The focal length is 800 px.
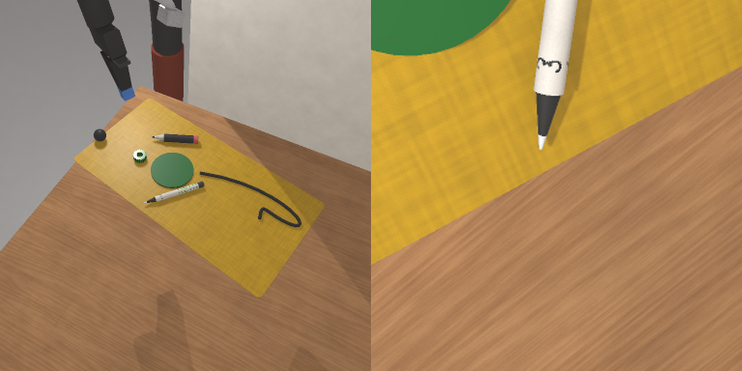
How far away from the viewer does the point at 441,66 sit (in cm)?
31.0

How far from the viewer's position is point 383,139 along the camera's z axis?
1.026ft

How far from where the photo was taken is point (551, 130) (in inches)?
13.39

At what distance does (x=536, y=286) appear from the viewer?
369mm

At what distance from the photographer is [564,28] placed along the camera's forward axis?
311mm

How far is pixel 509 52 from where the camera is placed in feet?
1.047
